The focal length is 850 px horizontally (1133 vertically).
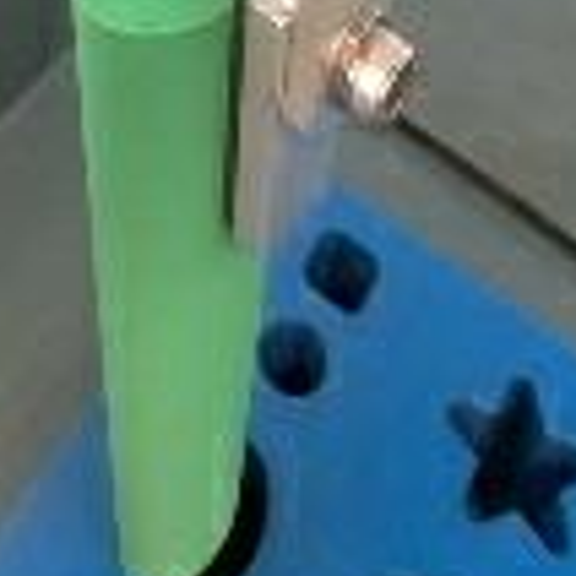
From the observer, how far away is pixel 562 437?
10.96 inches

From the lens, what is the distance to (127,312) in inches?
5.75

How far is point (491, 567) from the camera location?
25.3cm

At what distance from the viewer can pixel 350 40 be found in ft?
0.372

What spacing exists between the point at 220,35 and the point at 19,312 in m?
0.232

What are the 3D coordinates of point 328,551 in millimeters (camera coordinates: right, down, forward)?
(11, 57, 246)

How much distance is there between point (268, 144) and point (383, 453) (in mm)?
156

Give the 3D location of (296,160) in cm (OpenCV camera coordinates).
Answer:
(0.1, -1.4, 12.7)

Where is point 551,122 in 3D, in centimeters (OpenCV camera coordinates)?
(10.9, -5.2, 37.8)

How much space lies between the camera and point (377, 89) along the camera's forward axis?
113 millimetres

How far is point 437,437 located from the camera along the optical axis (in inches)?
10.62

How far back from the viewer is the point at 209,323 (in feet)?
0.489

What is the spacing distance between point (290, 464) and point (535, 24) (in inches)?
7.84

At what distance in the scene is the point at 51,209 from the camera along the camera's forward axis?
1.135 feet

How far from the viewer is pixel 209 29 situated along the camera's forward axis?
0.360 feet
